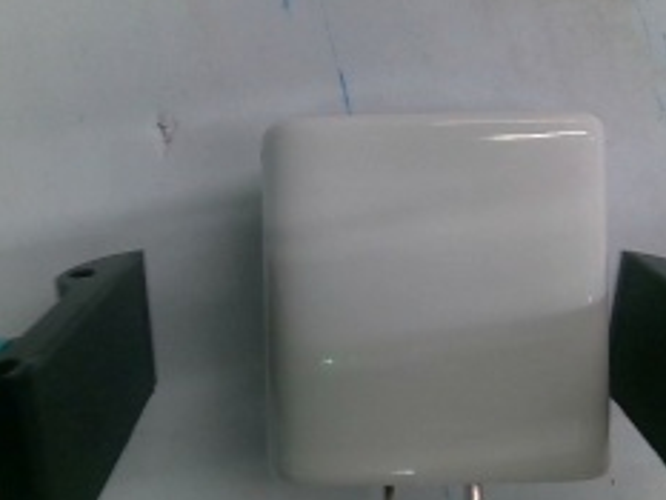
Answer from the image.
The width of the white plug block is 4.4 cm.
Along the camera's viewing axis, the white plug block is 8.0 cm out.
